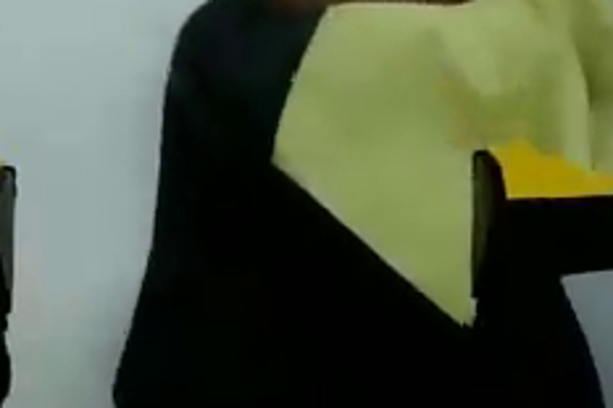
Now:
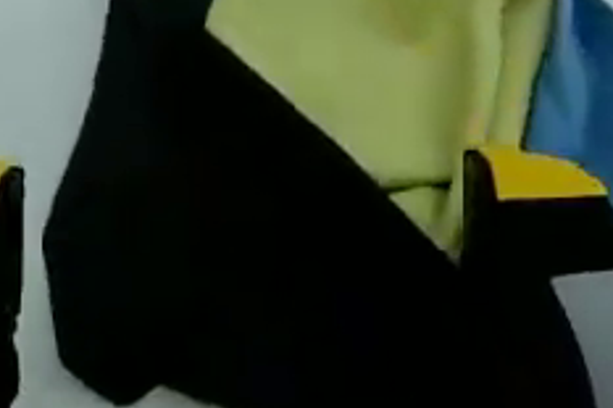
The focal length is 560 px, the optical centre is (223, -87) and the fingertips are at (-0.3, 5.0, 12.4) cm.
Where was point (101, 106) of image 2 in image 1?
[162, 243]
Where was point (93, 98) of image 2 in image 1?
[155, 235]
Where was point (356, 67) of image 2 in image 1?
[436, 189]
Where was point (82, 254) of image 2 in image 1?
[152, 391]
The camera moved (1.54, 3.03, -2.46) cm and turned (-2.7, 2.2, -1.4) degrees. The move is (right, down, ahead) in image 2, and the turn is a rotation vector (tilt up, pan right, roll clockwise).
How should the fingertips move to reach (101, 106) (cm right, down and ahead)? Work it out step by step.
Match in image 1: (162, 243)
Lens distortion: too large to triangulate
Estimated depth ≈ 18.4 cm
Right of the camera ≈ -4.3 cm
Down from the camera ≈ 6.7 cm
From the fingertips = (right, down, depth) - fingertips = (-4.3, 6.7, 18.4) - (-0.3, 5.0, 12.4) = (-4.0, 1.7, 6.0) cm
Between the fingers? no
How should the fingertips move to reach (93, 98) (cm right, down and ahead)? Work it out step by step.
Match in image 1: (155, 235)
Lens distortion: too large to triangulate
Estimated depth ≈ 19.0 cm
Right of the camera ≈ -4.7 cm
Down from the camera ≈ 6.6 cm
From the fingertips = (right, down, depth) - fingertips = (-4.7, 6.6, 19.0) - (-0.3, 5.0, 12.4) = (-4.4, 1.6, 6.6) cm
Between the fingers? no
